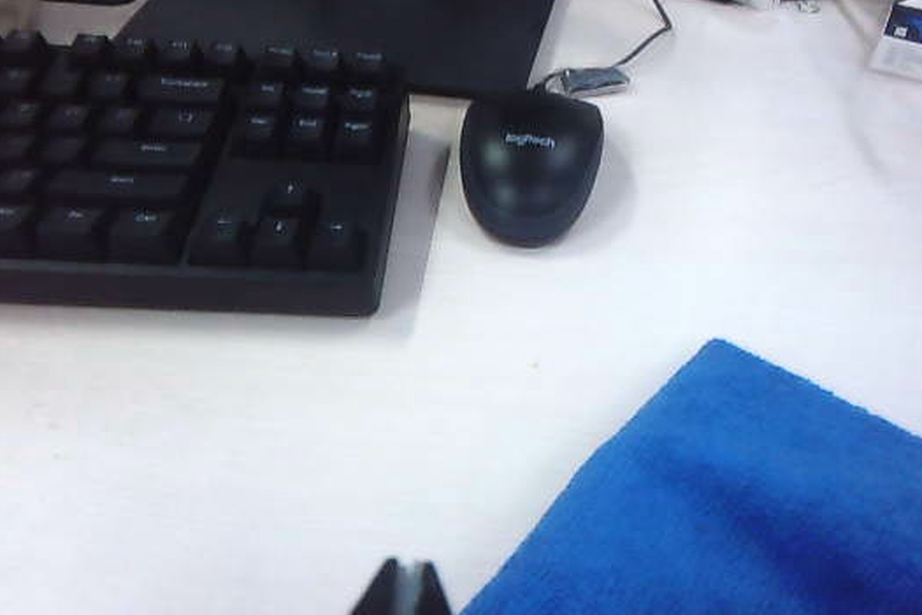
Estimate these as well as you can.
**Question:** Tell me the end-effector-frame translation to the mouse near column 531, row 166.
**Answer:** Right: 0.025 m, then down: 0.045 m, then forward: 0.230 m

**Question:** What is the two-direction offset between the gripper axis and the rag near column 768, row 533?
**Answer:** Right: 0.079 m, then down: 0.079 m

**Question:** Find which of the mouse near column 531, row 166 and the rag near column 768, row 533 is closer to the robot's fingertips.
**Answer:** The rag

